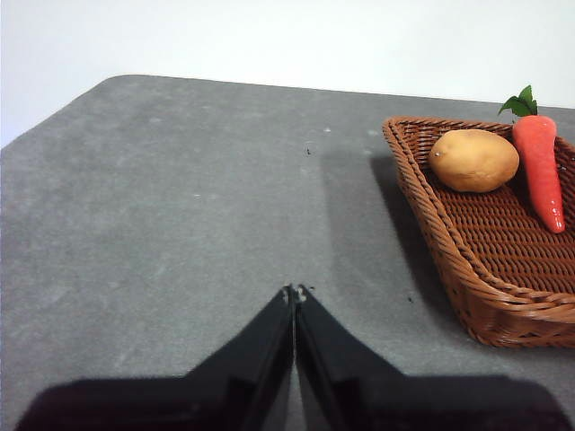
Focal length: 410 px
Is the potato narrow enough to grasp if the fingers open to 20 cm?
=> yep
Vertical direction only, in the image: which way is the potato from the basket at (506,269), up or down?
=> up
Moving the basket at (506,269) toward the carrot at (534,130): up or down, as seen in the picture?
=> up
